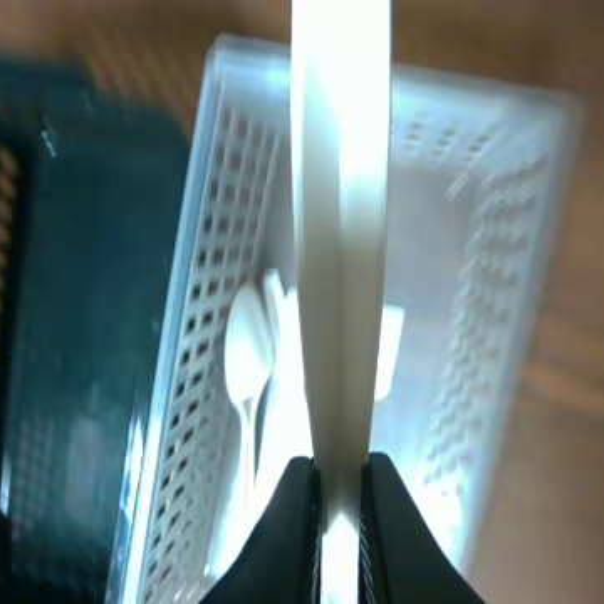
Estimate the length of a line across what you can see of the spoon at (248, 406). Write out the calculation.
Real span ≈ 12.3 cm
Endpoints: (248, 284), (248, 514)
Span in pixels = 514 − 284 = 230 px
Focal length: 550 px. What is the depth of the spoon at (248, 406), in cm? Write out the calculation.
Depth = focal length × real span / span in pixels = 550 × 12.3 / 230 = 29.4 cm
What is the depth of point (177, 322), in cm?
20.5
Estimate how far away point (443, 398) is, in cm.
28.4
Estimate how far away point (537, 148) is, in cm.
18.6
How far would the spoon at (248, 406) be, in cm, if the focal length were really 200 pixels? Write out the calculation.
Depth = focal length × real span / span in pixels = 200 × 12.3 / 230 = 10.7 cm
